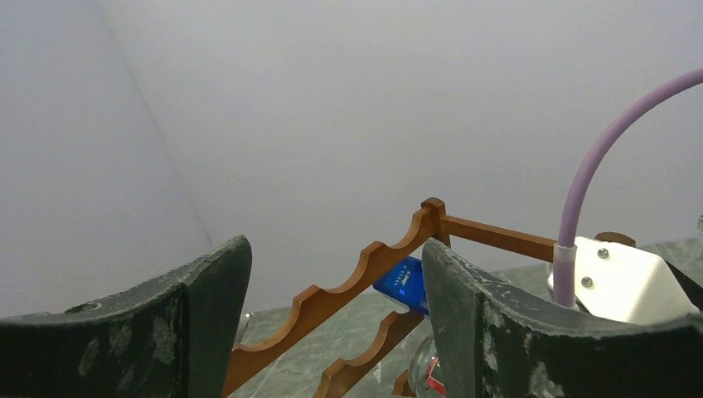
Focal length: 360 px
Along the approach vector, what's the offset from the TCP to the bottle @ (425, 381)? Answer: 30mm.
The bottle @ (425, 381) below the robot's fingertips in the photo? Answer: Yes.
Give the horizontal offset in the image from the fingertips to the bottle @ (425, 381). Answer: Right 102mm.
